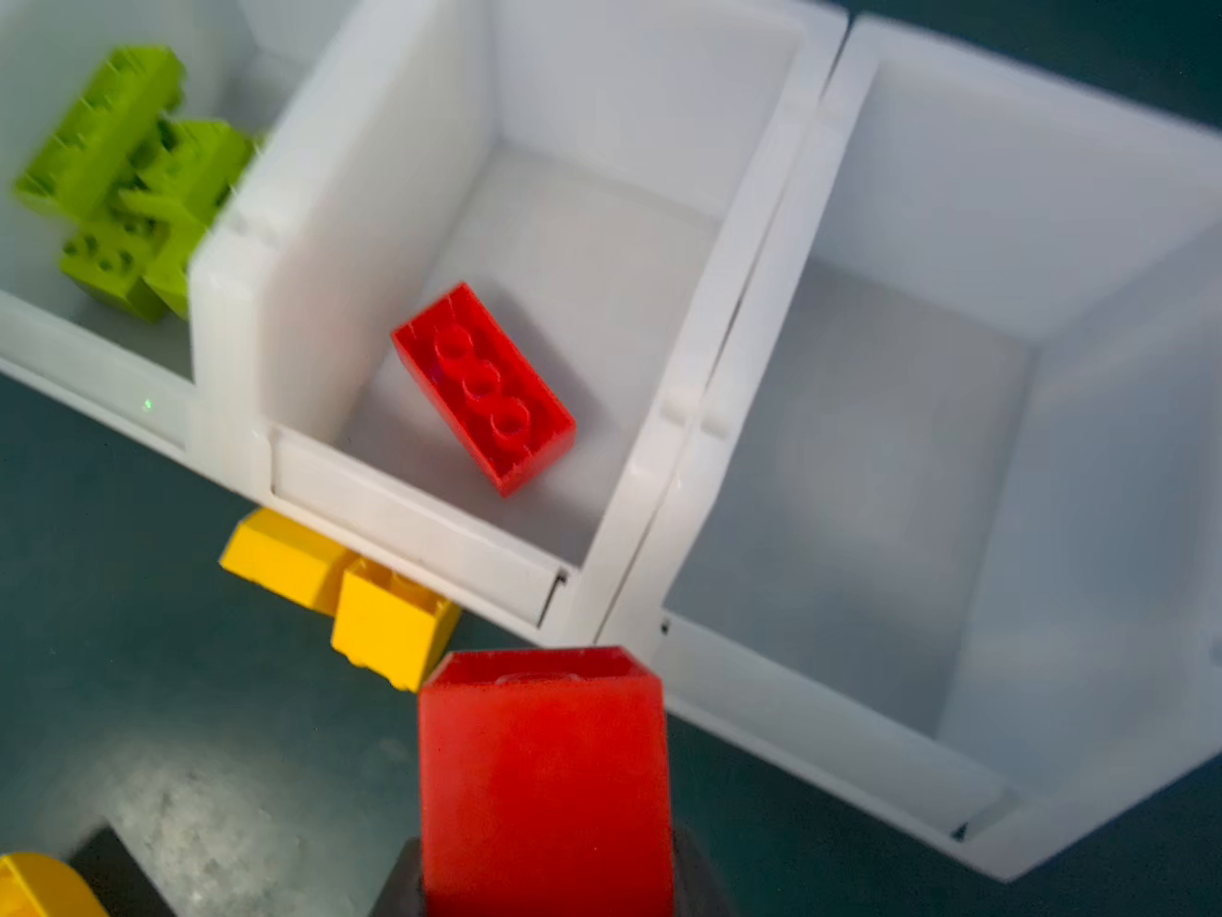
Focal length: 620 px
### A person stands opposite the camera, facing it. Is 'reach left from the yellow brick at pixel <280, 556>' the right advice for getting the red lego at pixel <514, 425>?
Yes

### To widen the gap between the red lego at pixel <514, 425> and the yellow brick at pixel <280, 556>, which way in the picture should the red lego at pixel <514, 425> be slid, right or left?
Right

